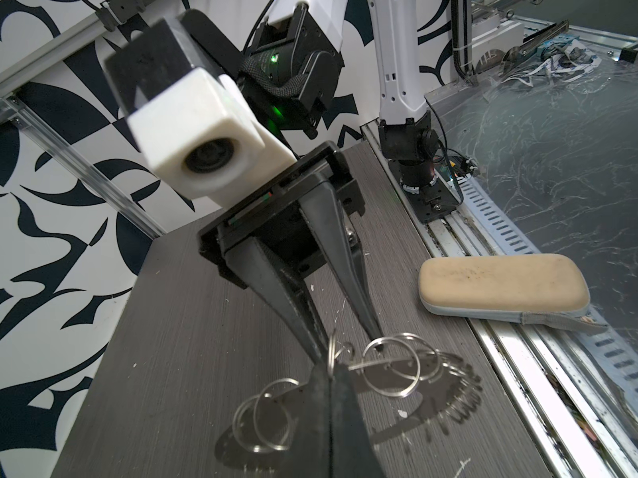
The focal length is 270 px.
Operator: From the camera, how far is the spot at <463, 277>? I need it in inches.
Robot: ~13.3 inches.
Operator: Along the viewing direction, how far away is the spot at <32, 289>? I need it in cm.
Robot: ~56.7 centimeters.
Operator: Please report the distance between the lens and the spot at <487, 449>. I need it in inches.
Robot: ~10.8 inches.
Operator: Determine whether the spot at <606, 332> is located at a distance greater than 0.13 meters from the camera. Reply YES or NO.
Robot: YES.
